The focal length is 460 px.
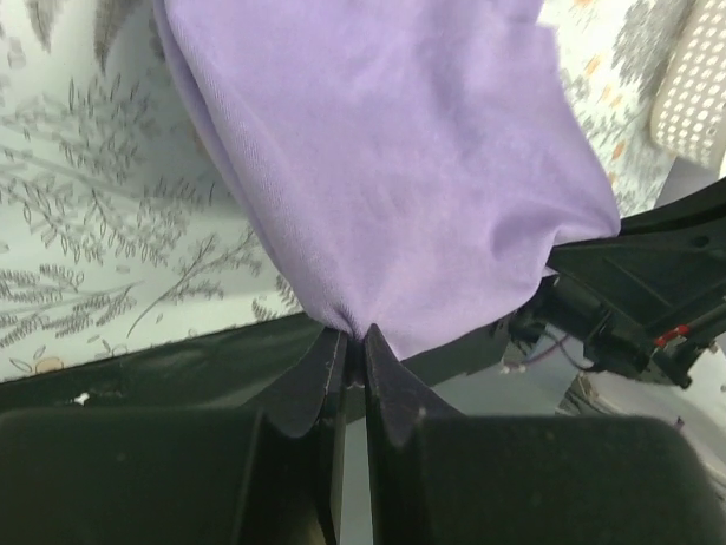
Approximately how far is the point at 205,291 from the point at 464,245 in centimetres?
13.3

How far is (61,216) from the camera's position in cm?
18.0

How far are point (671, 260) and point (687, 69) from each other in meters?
0.308

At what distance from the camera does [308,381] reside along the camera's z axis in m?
0.094

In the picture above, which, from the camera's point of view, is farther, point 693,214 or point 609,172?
point 609,172

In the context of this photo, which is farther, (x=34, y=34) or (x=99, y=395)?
(x=99, y=395)

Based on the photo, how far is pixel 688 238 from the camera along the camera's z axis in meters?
0.250

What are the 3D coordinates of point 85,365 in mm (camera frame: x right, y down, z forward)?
(-130, 44, 213)

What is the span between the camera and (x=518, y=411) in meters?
0.656

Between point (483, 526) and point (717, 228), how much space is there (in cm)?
28.2

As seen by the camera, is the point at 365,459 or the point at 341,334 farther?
the point at 365,459

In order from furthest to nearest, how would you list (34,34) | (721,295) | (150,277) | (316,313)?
(721,295), (150,277), (34,34), (316,313)

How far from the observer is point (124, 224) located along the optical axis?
0.197 metres

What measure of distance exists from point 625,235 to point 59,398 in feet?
1.018

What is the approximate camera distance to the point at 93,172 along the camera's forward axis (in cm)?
18.1

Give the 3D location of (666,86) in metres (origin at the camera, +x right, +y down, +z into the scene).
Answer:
(0.309, -0.189, 0.472)

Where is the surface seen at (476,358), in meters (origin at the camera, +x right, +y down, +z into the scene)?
(0.119, 0.090, 0.486)

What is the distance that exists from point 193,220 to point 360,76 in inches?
4.07

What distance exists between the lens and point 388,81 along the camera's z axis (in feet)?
0.737

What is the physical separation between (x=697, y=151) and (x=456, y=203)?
1.266 feet

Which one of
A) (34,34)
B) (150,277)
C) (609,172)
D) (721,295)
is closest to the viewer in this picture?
(34,34)

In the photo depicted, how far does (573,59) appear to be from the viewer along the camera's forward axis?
0.361 m

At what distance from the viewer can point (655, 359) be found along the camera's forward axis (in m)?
0.411
